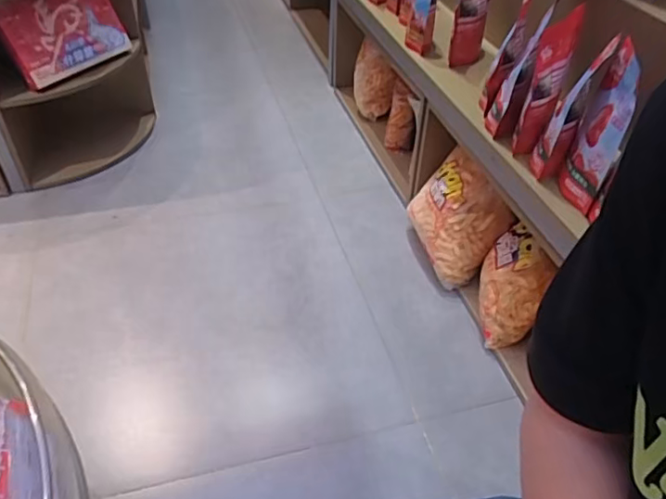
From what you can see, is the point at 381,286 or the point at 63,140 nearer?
the point at 381,286

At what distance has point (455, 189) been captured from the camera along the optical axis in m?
1.310

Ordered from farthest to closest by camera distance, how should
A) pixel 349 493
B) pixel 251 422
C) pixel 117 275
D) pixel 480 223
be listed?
pixel 117 275
pixel 480 223
pixel 251 422
pixel 349 493

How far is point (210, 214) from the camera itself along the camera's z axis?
1644mm

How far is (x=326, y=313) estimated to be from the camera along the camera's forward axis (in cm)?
139.4

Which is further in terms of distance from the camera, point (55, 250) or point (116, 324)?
point (55, 250)

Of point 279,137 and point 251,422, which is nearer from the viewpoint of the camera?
point 251,422

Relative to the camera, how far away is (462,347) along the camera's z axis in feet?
4.303

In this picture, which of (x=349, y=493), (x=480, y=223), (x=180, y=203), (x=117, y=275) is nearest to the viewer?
(x=349, y=493)

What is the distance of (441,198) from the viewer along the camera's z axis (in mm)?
1347

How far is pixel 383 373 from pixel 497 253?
36.5 cm

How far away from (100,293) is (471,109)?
0.987m

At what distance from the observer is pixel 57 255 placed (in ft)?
5.084

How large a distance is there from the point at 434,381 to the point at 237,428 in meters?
0.432

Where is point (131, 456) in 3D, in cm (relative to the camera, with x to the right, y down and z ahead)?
(-40.0, 41.1, 113.5)

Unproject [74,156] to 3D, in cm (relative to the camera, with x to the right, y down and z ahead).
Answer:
(-79.3, -28.6, 175.6)

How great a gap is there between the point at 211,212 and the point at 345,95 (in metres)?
0.645

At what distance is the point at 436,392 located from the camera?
1.234 meters

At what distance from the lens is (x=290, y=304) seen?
1.428 m

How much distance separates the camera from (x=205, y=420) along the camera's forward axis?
46.83 inches

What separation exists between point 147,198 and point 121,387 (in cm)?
63.8

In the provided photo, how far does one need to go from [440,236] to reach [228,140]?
847 mm

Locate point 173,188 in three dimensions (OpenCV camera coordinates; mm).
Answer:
(-480, -183, 1727)
